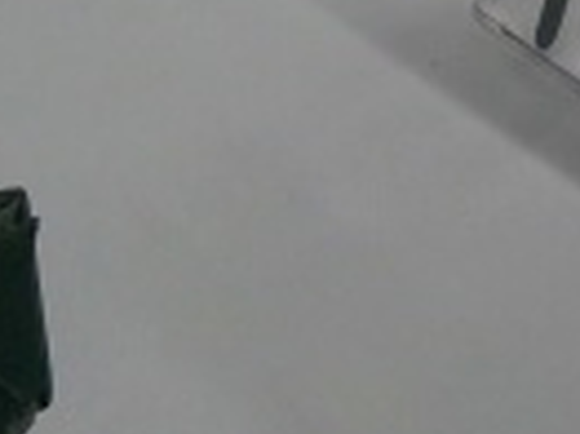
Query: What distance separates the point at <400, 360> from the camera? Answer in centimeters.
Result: 20.6 cm
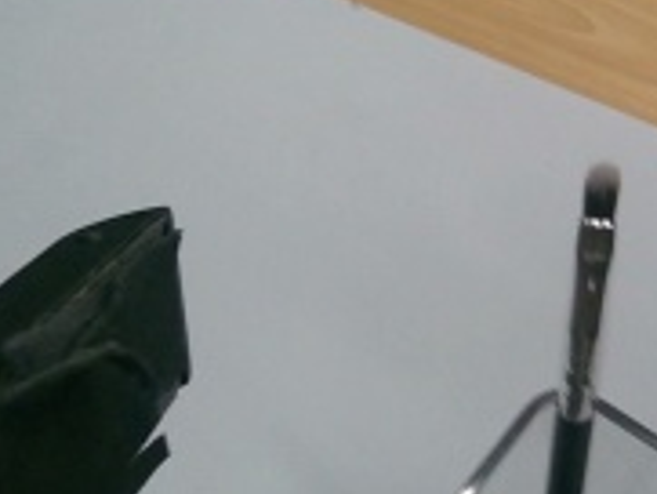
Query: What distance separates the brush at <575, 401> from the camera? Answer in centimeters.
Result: 10.7 cm
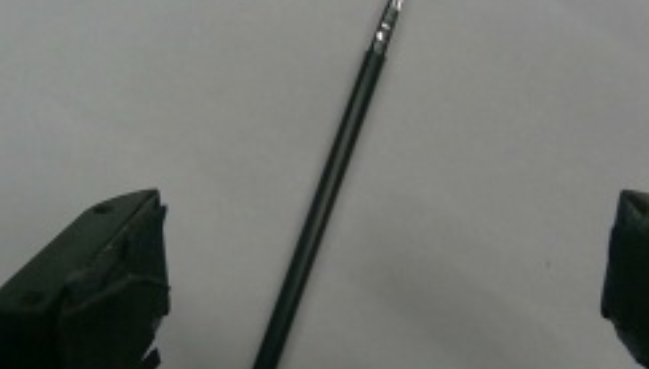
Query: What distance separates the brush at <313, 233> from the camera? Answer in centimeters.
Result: 15.3 cm
